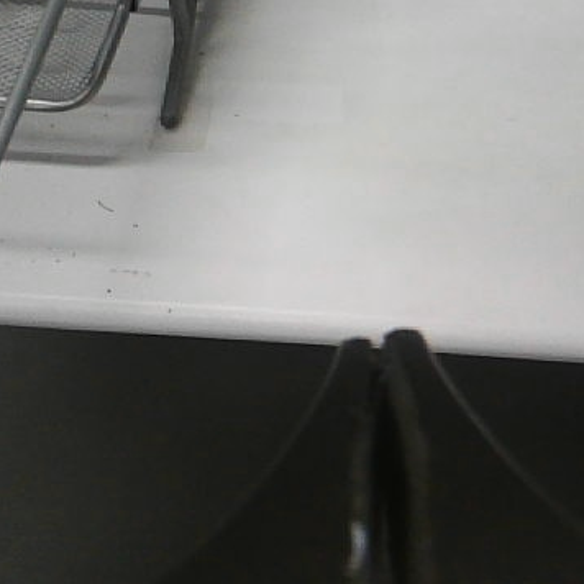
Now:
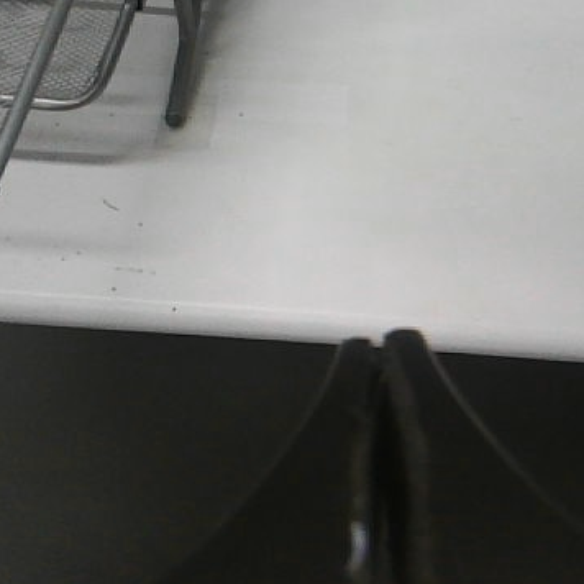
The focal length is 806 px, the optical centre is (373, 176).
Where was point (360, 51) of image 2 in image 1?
[356, 51]
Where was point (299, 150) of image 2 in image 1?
[295, 150]
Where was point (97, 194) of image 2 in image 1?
[92, 196]
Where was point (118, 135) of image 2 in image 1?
[113, 136]
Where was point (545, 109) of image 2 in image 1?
[542, 109]
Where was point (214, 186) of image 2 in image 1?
[209, 187]
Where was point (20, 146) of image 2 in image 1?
[13, 148]
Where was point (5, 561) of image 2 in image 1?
[2, 565]
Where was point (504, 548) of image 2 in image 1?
on the gripper
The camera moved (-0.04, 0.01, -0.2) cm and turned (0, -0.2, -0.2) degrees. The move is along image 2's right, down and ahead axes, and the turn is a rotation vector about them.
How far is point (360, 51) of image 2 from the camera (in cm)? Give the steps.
Match in image 1: (356, 51)
Lens distortion: small
Corrected for the turn = (356, 51) rotated by (0, 0.2, 0.2) degrees = (359, 51)
Parallax in x = 359 - 360 = -1 px, too small to triangulate
Depth by eye ~ 49.4 cm
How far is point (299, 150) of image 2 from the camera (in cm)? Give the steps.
Match in image 1: (295, 150)
Lens distortion: small
Corrected for the turn = (295, 150) rotated by (0, 0.2, 0.2) degrees = (298, 150)
Parallax in x = 298 - 299 = -1 px, too small to triangulate
Depth by eye ~ 45.1 cm
